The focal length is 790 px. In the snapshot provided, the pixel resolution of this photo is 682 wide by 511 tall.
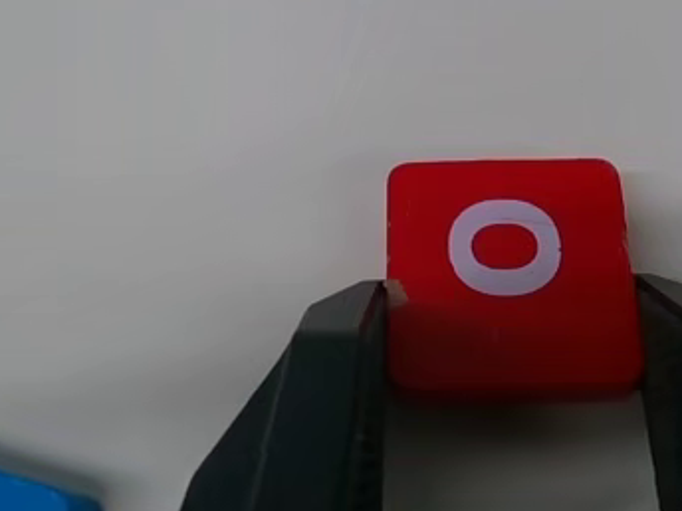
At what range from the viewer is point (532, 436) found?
0.105 m

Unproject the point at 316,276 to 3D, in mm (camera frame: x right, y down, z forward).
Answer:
(-3, 3, 117)

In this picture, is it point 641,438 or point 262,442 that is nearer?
point 262,442

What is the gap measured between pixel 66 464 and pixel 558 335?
6.6 cm

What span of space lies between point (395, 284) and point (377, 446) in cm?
2.4

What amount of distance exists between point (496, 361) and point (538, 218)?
0.019 metres

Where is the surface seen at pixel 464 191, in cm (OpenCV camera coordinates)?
(1.6, -0.8, 9.9)

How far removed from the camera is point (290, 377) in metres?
0.073

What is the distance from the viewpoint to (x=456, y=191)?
10.0 centimetres

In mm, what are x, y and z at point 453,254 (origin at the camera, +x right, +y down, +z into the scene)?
(14, 0, 96)

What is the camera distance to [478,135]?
12.3cm

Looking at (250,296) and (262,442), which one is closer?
(262,442)

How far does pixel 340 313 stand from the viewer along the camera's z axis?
87mm

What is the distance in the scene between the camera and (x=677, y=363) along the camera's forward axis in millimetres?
78

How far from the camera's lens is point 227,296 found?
0.116 m

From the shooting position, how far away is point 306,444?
2.60 inches

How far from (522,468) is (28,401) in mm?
67

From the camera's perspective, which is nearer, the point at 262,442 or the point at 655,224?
the point at 262,442

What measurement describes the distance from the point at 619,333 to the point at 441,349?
0.83 inches

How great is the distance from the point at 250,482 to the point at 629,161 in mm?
80

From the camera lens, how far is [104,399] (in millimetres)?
112
